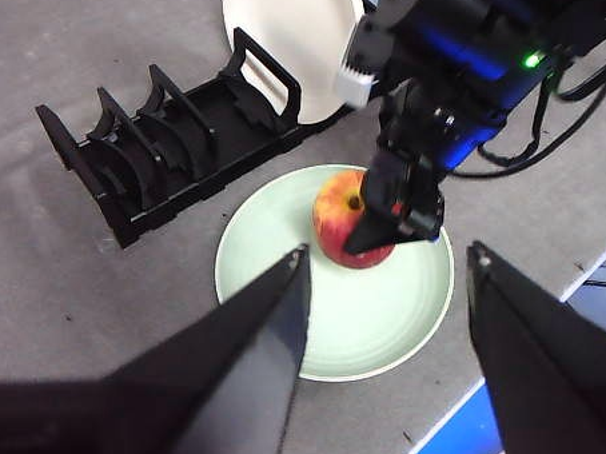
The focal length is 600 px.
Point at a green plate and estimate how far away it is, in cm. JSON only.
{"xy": [375, 314], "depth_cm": 50.6}
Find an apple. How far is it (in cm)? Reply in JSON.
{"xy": [337, 210], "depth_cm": 48.7}
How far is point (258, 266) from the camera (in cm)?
52.8
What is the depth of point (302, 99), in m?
0.602
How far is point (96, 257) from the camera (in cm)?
52.4
